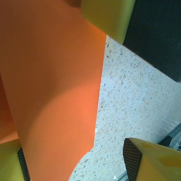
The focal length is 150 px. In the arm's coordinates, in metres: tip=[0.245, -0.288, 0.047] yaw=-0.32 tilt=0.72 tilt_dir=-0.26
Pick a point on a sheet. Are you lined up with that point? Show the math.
Sheet: at (47, 86)
Spot straight below the gripper: (50, 119)
Error right in the image ≈ 0.001 m
Error up in the image ≈ 0.028 m
Image right, in the arm's axes = (cos(yaw), sin(yaw)) = (cos(-0.32), sin(-0.32)) = (0.949, -0.315)
Image up, in the arm's axes = (-sin(yaw), cos(yaw)) = (0.315, 0.949)
Move = error right × image right + error up × image up = 0.001 × (0.949, -0.315) + 0.028 × (0.315, 0.949) = (0.010, 0.026) m
Target = tip + move = (0.245, -0.288) + (0.010, 0.026) = (0.255, -0.262) m
Length of the move = √(0.010² + 0.026²) = 0.028 m
Lined up (within 0.02 m)? 0.028 ≥ 0.02, so no
